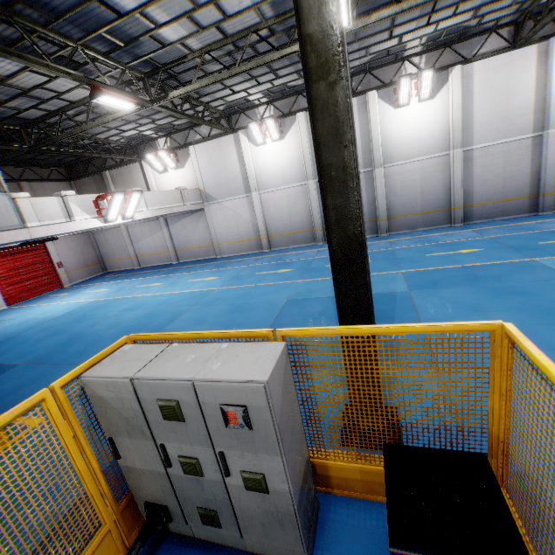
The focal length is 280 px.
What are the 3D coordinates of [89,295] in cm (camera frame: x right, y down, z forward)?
(-1156, 112, 1716)

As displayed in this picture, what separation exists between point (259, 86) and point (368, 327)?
16121mm

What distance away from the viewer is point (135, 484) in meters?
3.21

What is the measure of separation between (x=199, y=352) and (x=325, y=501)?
94.9 inches

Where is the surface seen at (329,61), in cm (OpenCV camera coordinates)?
(50, -212, 275)

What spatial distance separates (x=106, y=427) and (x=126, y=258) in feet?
80.1

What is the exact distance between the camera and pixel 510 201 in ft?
49.9

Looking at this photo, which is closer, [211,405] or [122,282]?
[211,405]

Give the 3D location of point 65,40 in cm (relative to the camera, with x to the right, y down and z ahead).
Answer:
(-616, -690, 813)

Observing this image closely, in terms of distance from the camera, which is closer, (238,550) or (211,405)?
(211,405)

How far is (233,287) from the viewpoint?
42.0 feet

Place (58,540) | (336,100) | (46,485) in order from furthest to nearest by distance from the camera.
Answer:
(46,485)
(58,540)
(336,100)

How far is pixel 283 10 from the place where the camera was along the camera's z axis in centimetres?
905

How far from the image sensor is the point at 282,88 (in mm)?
15607

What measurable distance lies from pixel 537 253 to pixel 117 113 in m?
17.0

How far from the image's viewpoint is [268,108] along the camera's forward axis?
17.2m

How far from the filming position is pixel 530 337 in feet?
18.1

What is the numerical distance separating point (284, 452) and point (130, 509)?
2.43 m

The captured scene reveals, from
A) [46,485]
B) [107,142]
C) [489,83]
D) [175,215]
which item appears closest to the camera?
[46,485]

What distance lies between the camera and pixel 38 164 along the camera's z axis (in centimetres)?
2086

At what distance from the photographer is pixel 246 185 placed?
19096 millimetres

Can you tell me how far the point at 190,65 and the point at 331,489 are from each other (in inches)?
558

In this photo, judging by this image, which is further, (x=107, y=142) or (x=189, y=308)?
(x=107, y=142)
